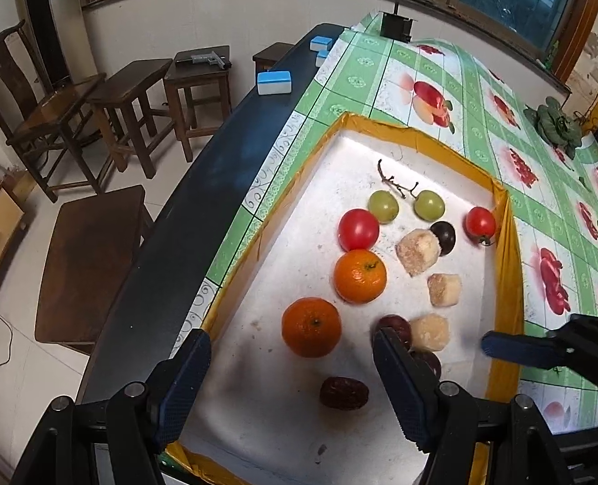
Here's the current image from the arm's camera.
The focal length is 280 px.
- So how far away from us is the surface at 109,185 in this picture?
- 116.4 centimeters
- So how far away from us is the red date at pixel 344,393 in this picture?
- 14.3 centimeters
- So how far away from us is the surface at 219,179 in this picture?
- 23.6 centimeters
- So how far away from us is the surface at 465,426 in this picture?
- 5.3 centimeters
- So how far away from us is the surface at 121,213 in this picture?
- 52.6 centimeters
